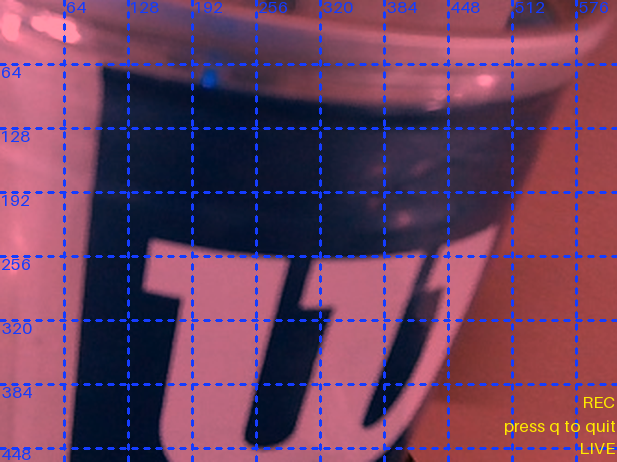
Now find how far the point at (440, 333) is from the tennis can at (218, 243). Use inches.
1.8 inches
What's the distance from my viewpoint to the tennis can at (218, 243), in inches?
3.2 inches
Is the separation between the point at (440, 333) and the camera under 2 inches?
no
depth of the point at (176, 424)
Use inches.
3.5 inches
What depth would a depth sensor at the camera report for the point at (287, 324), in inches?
3.4 inches
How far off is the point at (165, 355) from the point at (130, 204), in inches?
0.7 inches
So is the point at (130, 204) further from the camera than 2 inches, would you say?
yes
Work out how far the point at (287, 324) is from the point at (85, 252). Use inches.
1.0 inches
